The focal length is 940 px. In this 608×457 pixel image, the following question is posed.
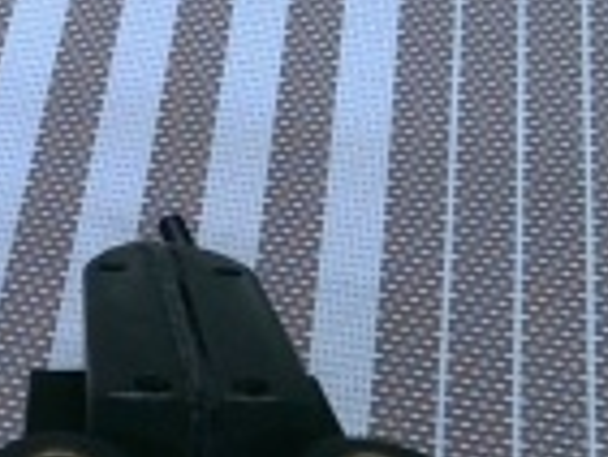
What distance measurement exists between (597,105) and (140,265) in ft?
0.403

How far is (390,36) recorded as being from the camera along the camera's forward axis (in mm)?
204

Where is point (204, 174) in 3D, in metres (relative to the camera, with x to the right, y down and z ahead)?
(-0.019, -0.010, 0.182)

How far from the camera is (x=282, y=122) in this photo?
0.190 metres

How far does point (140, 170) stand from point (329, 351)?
50 millimetres

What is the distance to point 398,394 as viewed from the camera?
170mm

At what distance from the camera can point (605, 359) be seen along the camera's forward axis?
18.0 centimetres

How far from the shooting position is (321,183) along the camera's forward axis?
0.610 ft

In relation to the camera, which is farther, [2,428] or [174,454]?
[2,428]

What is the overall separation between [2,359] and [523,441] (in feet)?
0.299

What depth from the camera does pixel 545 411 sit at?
174mm

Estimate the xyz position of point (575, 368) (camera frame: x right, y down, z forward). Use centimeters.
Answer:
(4.6, 2.5, 17.8)

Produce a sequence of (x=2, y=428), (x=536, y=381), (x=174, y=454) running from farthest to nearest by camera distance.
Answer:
(x=536, y=381), (x=2, y=428), (x=174, y=454)

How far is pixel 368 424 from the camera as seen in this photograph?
166mm

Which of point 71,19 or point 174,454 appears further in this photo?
point 71,19

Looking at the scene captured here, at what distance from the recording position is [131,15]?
196 mm

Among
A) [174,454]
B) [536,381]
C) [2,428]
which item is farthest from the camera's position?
[536,381]

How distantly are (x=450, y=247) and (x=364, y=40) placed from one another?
4.8 cm

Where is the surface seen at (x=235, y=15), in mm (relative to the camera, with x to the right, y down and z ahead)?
(-15, -44, 200)

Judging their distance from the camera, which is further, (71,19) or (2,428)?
(71,19)

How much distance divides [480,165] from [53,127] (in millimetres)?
83

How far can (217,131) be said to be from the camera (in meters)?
0.187

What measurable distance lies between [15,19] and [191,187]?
54 millimetres
